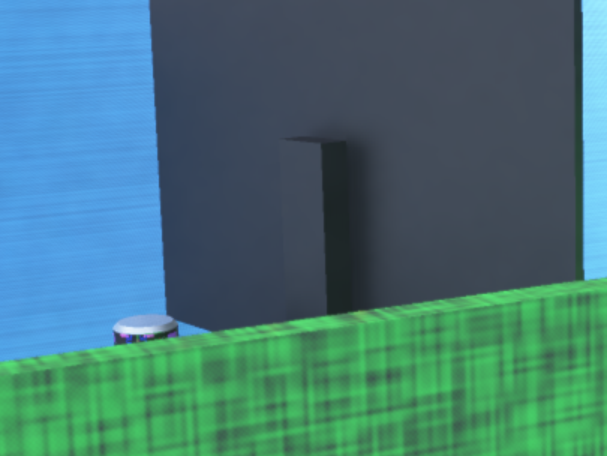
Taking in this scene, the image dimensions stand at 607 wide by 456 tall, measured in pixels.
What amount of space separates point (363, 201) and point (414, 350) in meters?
0.517

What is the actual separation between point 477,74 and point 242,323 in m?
0.382

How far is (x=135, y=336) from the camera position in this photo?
1131mm

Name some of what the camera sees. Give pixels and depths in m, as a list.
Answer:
- monitor [367, 134]: 1.071 m

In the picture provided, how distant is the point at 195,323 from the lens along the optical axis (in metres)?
1.312

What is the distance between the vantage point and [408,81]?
3.363 ft

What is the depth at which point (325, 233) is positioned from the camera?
3.572ft

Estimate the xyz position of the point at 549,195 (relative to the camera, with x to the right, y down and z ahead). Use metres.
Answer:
(0.162, -0.021, 0.927)

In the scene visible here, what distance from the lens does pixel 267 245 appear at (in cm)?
120.0

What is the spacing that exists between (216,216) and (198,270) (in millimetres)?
64

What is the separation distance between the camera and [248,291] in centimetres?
123.3

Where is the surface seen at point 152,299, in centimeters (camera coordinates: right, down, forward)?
(-17.5, 8.2, 162.9)

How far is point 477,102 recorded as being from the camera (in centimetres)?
97.0

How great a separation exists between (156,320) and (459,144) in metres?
0.314

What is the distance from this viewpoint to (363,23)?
1.057 meters
